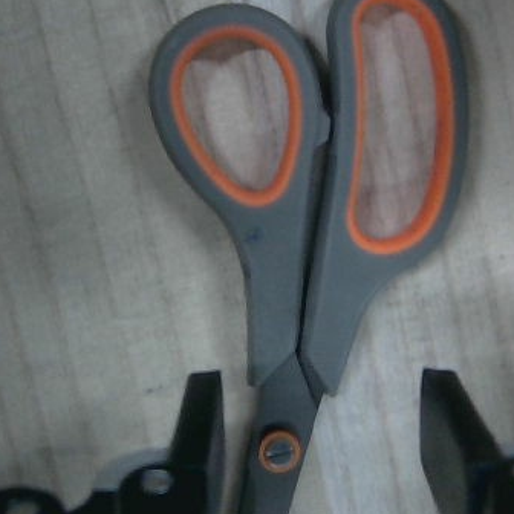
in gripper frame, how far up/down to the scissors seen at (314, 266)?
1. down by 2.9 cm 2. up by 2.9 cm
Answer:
2. up by 2.9 cm
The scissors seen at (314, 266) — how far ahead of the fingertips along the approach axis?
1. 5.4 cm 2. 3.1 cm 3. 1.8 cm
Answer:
3. 1.8 cm
